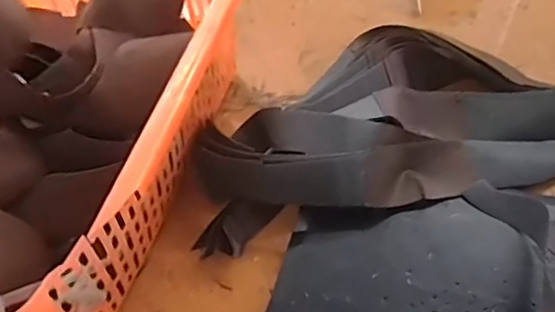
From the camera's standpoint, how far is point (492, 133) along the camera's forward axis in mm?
559

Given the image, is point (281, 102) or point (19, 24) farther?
point (281, 102)

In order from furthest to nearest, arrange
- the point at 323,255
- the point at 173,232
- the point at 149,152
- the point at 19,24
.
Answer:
the point at 173,232, the point at 323,255, the point at 149,152, the point at 19,24

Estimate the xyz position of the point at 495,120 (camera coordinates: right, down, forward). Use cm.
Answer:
(24.0, -4.0, 55.5)

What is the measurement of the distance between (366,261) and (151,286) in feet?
0.688

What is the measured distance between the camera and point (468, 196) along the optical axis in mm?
519

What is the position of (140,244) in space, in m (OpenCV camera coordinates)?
(-0.119, 0.082, 0.515)

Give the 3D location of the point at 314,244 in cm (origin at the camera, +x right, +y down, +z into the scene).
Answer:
(3.8, 8.7, 51.5)

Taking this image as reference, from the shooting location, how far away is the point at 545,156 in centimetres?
54.4

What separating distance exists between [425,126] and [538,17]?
0.920 ft

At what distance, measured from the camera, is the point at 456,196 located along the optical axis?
0.523m

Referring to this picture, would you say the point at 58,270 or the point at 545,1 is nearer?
the point at 58,270

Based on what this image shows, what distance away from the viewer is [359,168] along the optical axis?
51.2 centimetres

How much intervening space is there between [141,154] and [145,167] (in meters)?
0.012

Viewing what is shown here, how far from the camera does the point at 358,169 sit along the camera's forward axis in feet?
1.682

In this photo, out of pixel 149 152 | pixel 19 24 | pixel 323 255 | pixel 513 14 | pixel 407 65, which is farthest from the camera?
pixel 513 14

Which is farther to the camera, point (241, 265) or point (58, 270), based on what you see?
point (241, 265)

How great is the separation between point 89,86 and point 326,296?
0.268m

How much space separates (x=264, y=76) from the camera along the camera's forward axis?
700 mm

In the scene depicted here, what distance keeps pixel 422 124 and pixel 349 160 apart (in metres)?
0.129

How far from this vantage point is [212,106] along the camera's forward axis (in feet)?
2.161

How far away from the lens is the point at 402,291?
473mm

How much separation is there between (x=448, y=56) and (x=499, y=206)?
20.1cm
